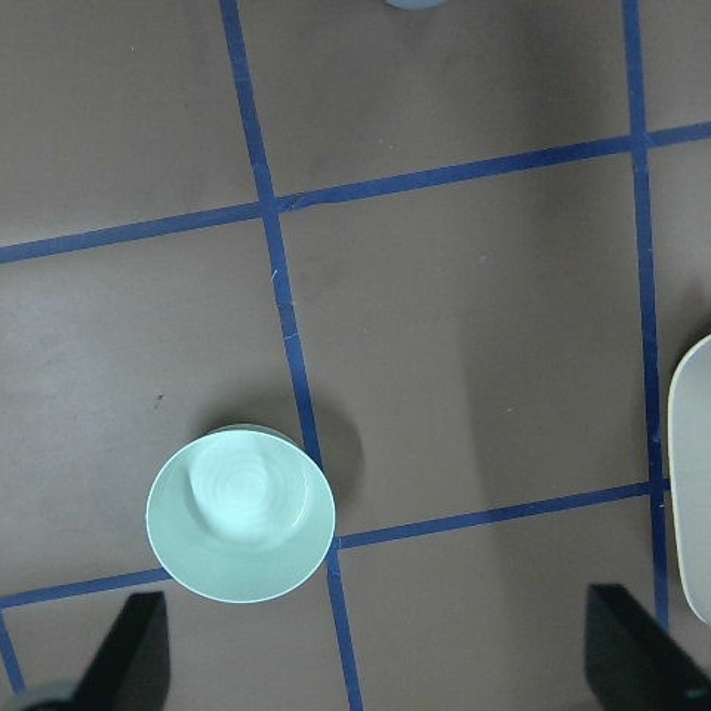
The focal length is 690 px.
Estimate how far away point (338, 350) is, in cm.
45.3
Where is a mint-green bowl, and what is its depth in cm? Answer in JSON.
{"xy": [240, 504], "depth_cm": 47.5}
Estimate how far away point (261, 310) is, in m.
0.445
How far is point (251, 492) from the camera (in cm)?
47.4
